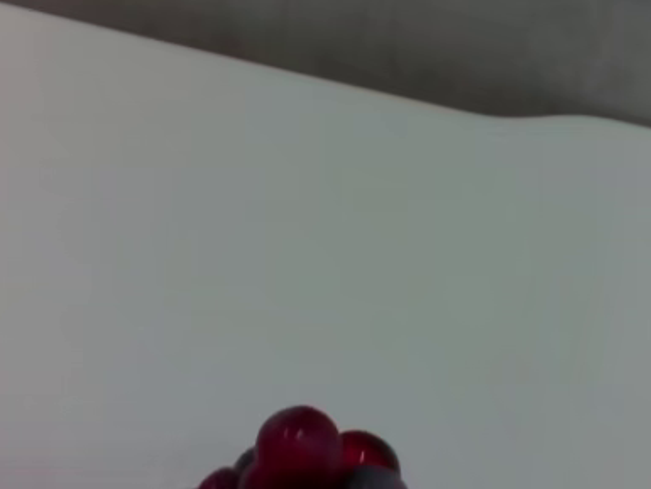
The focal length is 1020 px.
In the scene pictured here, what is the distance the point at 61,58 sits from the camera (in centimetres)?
50.0

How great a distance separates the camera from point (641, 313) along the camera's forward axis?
0.384 metres

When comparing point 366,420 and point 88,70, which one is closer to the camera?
point 366,420

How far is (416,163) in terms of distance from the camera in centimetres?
45.6

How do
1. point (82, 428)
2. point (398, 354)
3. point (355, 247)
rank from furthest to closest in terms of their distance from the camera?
point (355, 247), point (398, 354), point (82, 428)

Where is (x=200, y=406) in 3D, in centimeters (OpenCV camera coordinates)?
(-3.9, 5.1, 32.1)

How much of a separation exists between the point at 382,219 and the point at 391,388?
0.100 meters

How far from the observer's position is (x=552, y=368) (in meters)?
0.354

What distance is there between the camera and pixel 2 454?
0.976 feet

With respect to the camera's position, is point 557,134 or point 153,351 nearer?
point 153,351

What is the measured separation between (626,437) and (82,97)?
0.935ft

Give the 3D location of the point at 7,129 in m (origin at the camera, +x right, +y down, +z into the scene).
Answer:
(-0.139, -0.050, 0.448)

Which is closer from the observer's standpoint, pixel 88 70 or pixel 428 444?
pixel 428 444

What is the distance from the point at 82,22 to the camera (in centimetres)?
53.0

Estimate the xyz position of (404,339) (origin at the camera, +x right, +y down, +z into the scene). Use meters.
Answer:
(0.028, 0.033, 0.358)

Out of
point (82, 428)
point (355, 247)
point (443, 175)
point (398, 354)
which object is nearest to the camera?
point (82, 428)

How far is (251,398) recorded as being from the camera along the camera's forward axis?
0.326 metres

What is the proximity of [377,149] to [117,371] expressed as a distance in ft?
0.592

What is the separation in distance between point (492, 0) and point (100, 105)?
0.187m

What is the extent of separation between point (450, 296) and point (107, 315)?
0.125 meters

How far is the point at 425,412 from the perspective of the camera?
33.0 centimetres

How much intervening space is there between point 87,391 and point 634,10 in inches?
11.41

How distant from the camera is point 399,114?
486mm
